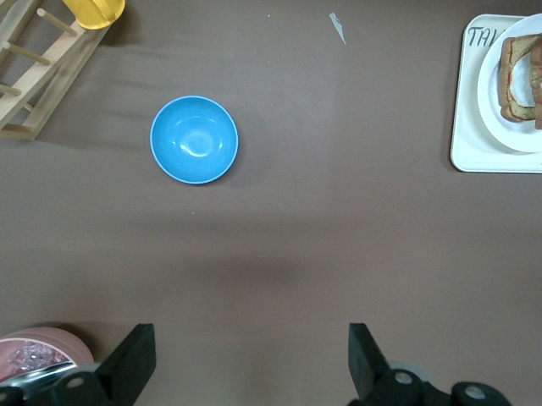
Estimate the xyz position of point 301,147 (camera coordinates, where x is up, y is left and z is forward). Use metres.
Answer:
(0.103, -0.049, 0.574)

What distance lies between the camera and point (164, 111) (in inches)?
19.72

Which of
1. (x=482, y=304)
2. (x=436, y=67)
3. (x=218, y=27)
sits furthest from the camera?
(x=482, y=304)

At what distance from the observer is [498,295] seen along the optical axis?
25.56 inches

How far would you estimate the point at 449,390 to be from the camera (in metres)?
0.68

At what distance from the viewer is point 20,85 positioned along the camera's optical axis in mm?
458

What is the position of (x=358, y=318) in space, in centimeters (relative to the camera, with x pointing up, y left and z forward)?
(-21.8, -16.5, 63.7)

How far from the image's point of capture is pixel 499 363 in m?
0.68

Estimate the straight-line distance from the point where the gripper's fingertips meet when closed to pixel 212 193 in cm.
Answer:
43.2

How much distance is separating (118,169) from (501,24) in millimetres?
702

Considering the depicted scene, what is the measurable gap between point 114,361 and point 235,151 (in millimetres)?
427

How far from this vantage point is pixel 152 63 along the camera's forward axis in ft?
1.75

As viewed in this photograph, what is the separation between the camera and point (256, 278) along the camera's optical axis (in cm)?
60.9

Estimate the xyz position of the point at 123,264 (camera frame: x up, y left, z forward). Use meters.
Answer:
(-0.104, 0.270, 0.586)

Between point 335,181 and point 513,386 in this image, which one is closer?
point 335,181

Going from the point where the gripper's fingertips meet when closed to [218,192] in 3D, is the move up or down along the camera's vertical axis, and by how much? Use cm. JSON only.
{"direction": "up", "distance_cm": 8.7}

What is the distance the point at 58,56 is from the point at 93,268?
34.8 cm

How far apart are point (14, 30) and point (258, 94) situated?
1.248 ft

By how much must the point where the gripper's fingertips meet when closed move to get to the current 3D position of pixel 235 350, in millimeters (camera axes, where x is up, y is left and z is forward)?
(-216, 63, 466)

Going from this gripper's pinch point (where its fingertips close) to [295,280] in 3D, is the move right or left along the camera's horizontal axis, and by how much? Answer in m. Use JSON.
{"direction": "right", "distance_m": 0.052}

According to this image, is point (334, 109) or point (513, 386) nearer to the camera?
point (334, 109)

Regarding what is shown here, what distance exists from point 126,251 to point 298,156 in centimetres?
34.9

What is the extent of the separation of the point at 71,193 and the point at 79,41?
0.24 m

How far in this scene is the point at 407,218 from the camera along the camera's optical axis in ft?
2.00

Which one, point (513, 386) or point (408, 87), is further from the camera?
point (513, 386)

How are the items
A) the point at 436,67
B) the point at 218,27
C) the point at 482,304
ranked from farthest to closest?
the point at 482,304 → the point at 436,67 → the point at 218,27

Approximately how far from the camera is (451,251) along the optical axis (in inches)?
24.68
